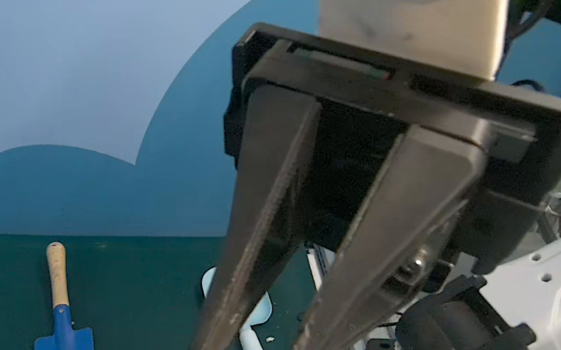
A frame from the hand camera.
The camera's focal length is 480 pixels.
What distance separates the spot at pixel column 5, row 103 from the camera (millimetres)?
Roughly 532 millimetres from the viewpoint.
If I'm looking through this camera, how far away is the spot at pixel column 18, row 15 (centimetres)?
Somewhere near 49.3 centimetres.
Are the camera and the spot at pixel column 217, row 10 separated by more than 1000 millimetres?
no
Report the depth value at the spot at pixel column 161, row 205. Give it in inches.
25.3 inches from the camera.
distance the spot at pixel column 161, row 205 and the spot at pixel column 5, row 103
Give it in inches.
Approximately 9.3 inches.
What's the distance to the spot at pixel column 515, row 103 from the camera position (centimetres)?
That's 15.2 centimetres.
